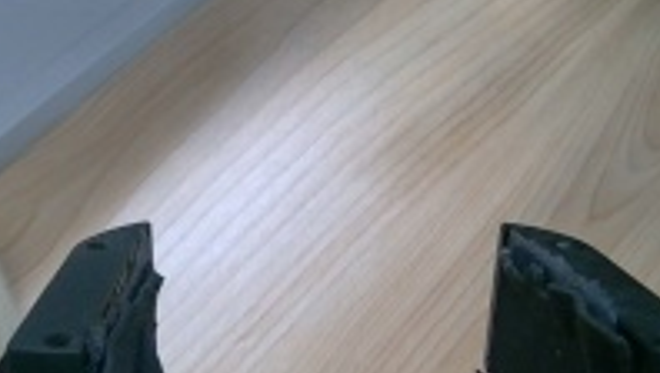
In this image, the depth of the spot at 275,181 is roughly 0.24 m.
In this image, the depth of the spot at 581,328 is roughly 0.08 m.
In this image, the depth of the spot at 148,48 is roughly 0.25 m.
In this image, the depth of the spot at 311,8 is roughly 0.28 m.
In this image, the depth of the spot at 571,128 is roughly 0.28 m.
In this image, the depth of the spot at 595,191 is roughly 0.27 m.
